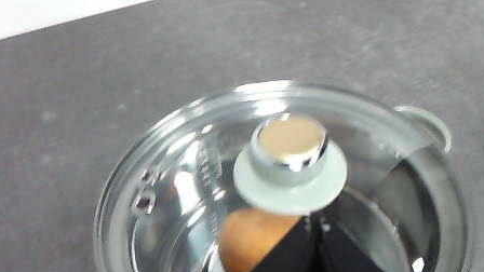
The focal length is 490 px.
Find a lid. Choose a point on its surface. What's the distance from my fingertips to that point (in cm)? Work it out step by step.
Where the fingertips would meet: pixel (315, 228), depth ≈ 13.3 cm
Lid: pixel (280, 147), depth ≈ 28.5 cm
Forward = object depth - fingertip depth = 28.5 - 13.3 = 15.2 cm
Right of the fingertips ≈ -2.1 cm
Down from the fingertips ≈ -1.6 cm
Distance = √(forward² + right² + down²) = √(15.2² + (-2.1)² + (-1.6)²) = 15.4 cm
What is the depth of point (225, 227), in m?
0.36
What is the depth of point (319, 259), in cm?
10.9
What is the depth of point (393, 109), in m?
0.40
